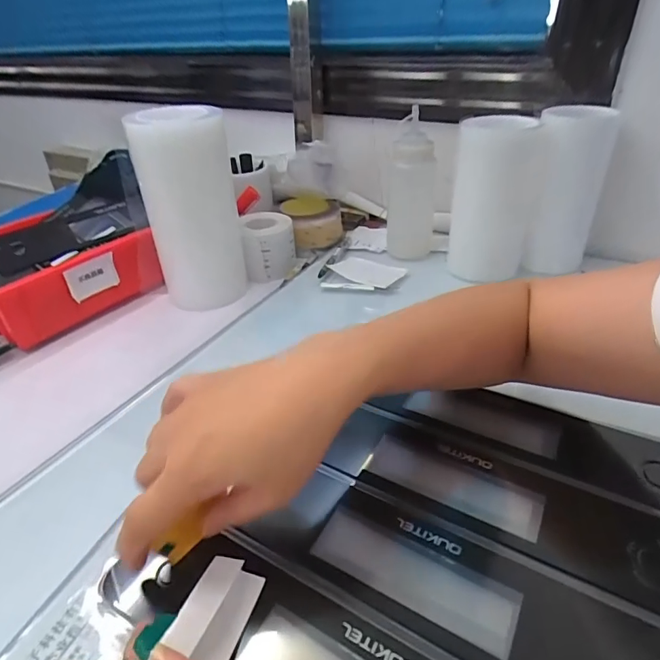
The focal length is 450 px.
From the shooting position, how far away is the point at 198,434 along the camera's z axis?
0.23 metres

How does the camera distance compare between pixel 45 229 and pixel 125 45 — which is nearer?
pixel 45 229

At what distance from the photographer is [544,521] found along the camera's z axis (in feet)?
0.95

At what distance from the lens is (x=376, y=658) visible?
0.23 metres

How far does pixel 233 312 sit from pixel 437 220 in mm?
381

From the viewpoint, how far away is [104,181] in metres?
0.78

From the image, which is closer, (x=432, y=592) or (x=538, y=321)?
(x=432, y=592)

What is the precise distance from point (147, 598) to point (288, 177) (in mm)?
633

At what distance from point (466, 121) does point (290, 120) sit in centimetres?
38.5

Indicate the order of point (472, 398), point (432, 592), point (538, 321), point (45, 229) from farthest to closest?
1. point (45, 229)
2. point (472, 398)
3. point (538, 321)
4. point (432, 592)

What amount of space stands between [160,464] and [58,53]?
148.4 centimetres

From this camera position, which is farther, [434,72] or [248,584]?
[434,72]

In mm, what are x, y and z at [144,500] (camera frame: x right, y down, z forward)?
(-94, 87, 232)

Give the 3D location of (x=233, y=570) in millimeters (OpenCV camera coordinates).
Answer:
(-56, 140, 265)

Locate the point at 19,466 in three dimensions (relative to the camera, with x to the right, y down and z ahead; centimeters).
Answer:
(-30.1, 13.2, 44.1)

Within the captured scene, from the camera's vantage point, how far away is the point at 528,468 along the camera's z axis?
0.32 meters

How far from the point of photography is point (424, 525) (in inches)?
11.49

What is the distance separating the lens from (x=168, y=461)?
234 mm

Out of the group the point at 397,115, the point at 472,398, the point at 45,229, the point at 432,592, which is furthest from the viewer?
the point at 397,115

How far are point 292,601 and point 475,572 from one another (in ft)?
0.35

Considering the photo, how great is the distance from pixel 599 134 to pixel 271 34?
0.57 m

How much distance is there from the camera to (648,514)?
0.948ft

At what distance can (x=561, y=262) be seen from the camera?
25.61 inches
